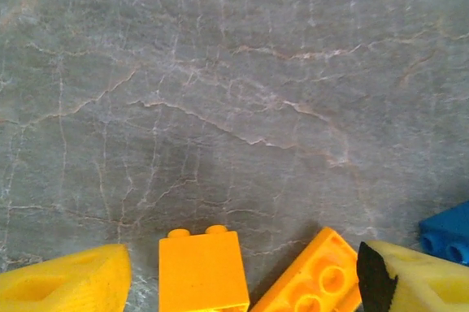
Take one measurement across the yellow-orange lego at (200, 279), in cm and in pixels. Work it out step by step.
Physical size ≈ 3.1 cm
Endpoints: (159, 284), (244, 275)
Size in the image = √((244 − 159)² + (284 − 275)²) = 85 px
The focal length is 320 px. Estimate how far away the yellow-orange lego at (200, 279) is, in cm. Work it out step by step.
Distance = focal length × physical size ÷ size in the image = 320 × 3.1 ÷ 85 = 11.7 cm
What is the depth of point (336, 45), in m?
0.16
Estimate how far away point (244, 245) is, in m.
0.14
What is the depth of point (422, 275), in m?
0.07
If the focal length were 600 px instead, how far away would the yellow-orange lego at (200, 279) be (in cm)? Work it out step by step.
Distance = focal length × physical size ÷ size in the image = 600 × 3.1 ÷ 85 = 21.9 cm
